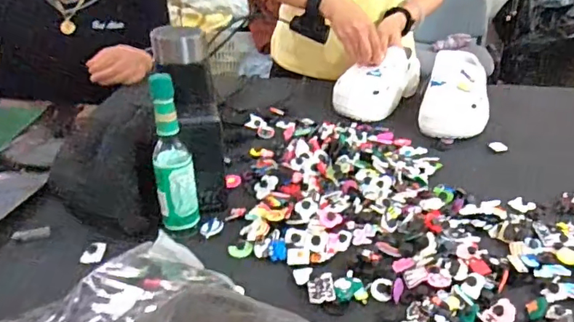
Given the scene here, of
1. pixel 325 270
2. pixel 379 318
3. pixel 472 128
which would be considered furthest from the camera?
pixel 472 128

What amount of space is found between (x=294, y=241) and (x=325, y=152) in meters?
0.18

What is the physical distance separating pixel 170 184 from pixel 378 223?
24.1cm

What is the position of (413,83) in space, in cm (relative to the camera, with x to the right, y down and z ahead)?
(25.4, -15.6, 96.7)

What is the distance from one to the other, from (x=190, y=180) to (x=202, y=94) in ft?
0.37

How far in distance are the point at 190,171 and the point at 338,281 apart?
0.681 ft

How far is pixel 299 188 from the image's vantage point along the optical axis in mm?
673

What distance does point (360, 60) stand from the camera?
89.3cm

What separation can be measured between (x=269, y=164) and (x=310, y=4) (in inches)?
12.95

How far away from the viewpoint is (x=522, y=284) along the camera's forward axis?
494mm

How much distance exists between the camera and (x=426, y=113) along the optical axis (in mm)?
819

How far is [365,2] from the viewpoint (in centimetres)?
98.5

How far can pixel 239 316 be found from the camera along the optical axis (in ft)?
1.11

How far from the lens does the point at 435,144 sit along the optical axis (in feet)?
2.61

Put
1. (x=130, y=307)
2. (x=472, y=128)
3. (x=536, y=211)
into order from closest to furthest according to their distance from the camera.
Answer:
(x=130, y=307) < (x=536, y=211) < (x=472, y=128)

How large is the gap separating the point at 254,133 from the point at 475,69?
0.42m

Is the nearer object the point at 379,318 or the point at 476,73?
the point at 379,318

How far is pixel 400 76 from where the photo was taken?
91.0cm

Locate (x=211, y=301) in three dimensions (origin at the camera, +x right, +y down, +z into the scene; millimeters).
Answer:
(-49, 95, 347)

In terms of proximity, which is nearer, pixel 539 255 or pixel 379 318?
pixel 379 318

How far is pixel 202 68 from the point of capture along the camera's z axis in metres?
0.63

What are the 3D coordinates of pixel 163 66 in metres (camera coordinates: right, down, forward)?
(-0.143, -0.113, 0.631)

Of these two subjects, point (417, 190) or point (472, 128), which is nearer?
point (417, 190)
